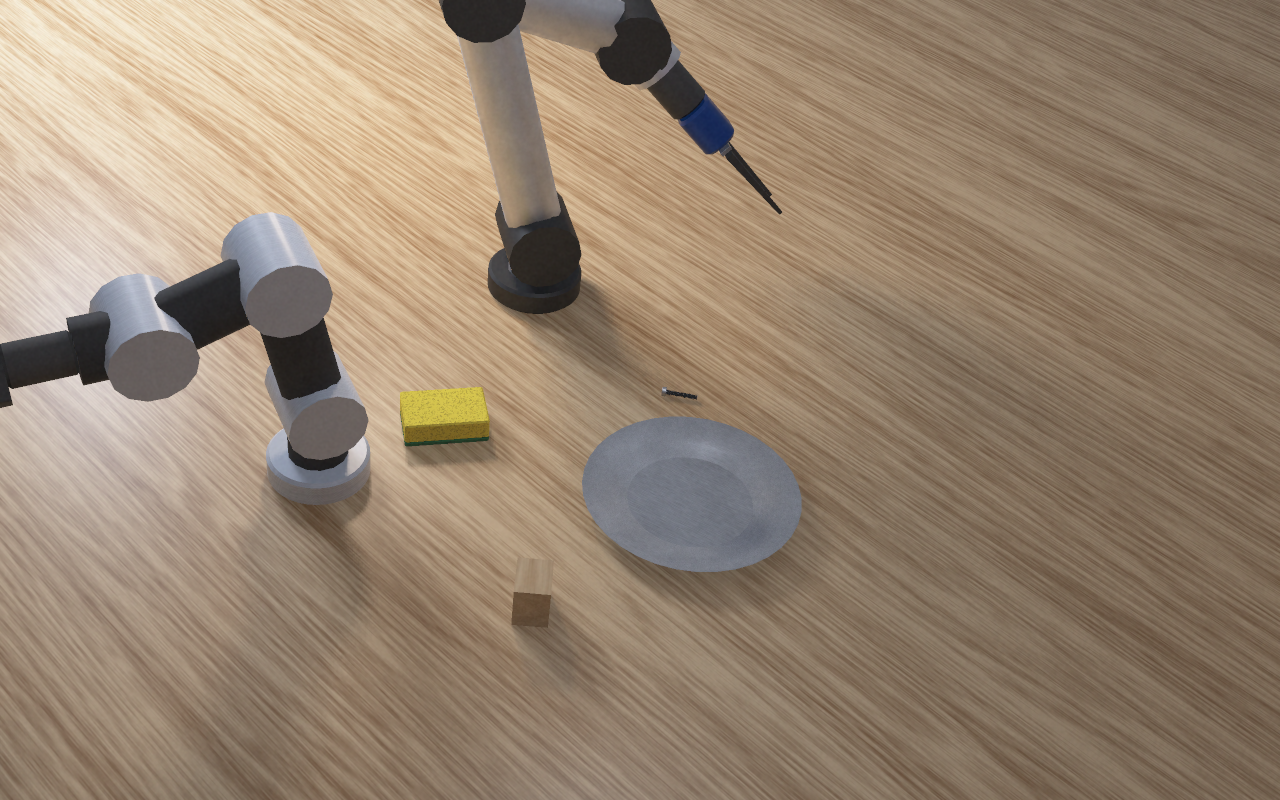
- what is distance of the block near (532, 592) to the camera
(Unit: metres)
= 1.67
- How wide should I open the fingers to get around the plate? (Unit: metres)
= 0.27
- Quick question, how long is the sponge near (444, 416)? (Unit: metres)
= 0.11
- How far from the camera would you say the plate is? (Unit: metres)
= 1.88
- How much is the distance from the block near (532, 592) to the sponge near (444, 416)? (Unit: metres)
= 0.32
